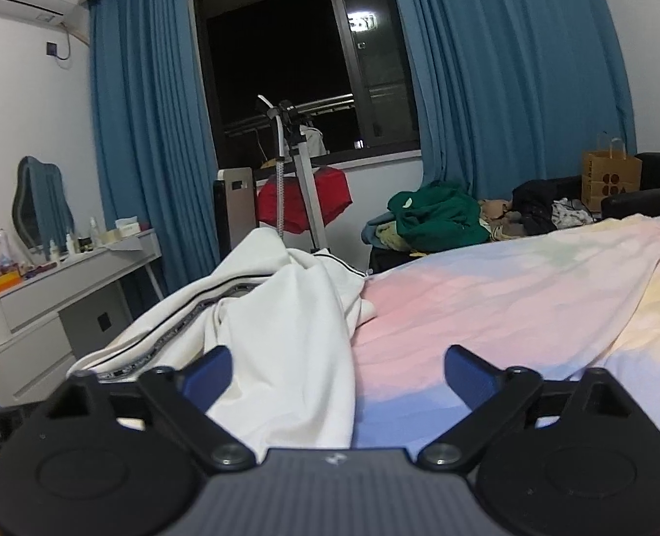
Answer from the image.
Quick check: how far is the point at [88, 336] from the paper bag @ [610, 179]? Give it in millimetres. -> 3034 millimetres
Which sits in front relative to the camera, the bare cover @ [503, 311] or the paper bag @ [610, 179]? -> The bare cover
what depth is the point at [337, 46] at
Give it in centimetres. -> 189.6 centimetres
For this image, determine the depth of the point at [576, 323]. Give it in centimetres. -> 41.7 centimetres
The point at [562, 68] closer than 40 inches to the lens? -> No
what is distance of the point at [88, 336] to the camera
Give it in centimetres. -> 181.9 centimetres
